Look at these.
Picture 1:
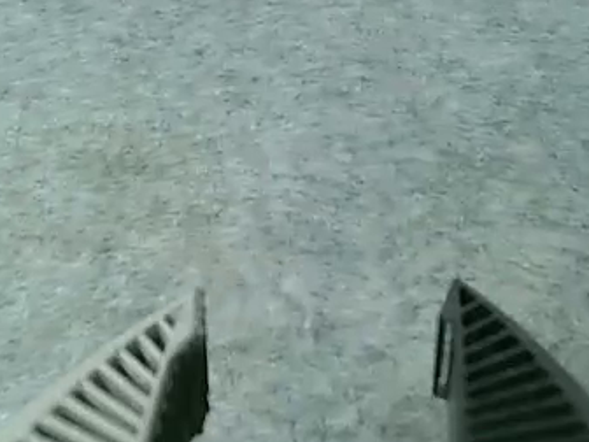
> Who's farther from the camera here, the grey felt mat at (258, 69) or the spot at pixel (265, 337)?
the grey felt mat at (258, 69)
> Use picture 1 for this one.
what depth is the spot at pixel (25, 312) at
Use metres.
about 0.246 meters
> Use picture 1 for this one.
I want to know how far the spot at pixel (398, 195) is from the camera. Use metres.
about 0.262 meters
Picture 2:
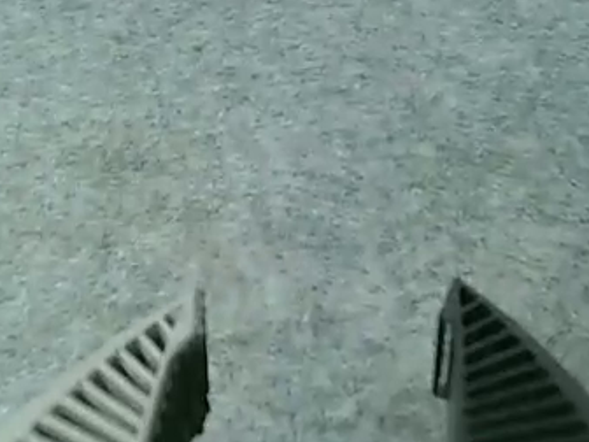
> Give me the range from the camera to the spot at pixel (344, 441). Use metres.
about 0.213 meters
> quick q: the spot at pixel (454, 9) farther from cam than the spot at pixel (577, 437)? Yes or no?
yes
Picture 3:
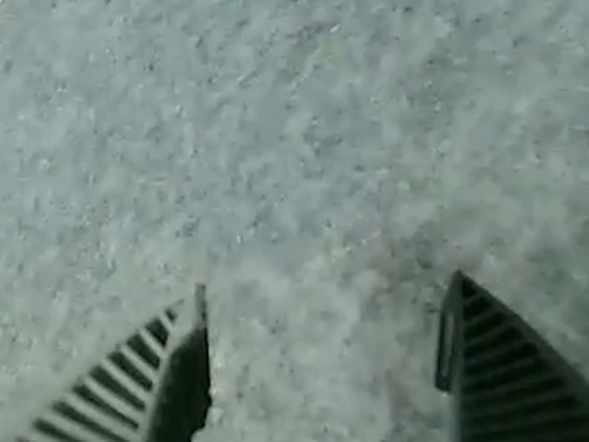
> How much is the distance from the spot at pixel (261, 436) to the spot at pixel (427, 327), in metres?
about 0.050 meters
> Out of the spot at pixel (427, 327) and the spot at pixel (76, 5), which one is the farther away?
the spot at pixel (76, 5)
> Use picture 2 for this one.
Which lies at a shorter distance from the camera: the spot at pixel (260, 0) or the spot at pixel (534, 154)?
the spot at pixel (534, 154)
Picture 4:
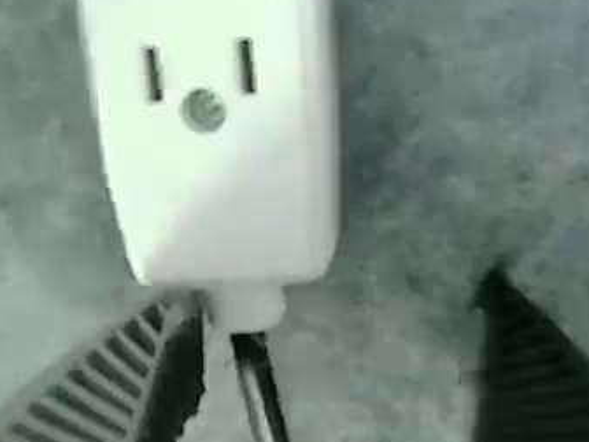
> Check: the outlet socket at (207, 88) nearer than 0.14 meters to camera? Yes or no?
yes
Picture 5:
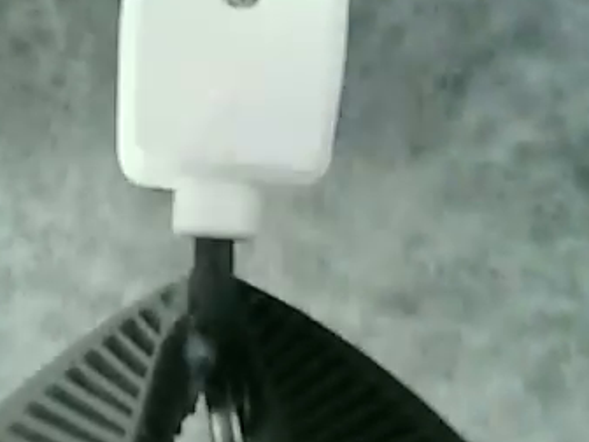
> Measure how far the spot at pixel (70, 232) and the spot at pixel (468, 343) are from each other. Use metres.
about 0.082 meters
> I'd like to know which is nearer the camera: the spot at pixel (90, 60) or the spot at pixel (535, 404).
the spot at pixel (90, 60)
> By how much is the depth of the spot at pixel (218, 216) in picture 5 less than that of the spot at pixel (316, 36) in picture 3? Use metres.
0.136 meters
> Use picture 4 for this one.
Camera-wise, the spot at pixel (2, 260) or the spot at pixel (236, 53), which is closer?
the spot at pixel (236, 53)
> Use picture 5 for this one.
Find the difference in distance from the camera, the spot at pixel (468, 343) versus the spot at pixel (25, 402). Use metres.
about 0.064 meters
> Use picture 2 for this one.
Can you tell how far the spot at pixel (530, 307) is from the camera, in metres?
about 0.232 meters
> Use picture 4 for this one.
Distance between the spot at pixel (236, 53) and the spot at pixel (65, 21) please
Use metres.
about 0.031 meters
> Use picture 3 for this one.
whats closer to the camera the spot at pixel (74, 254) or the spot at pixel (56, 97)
the spot at pixel (74, 254)
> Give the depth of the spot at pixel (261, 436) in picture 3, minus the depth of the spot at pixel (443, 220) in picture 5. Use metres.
0.050 meters
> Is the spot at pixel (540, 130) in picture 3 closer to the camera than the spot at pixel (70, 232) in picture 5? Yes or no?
no
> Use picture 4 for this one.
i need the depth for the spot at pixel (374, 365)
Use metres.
about 0.120 meters
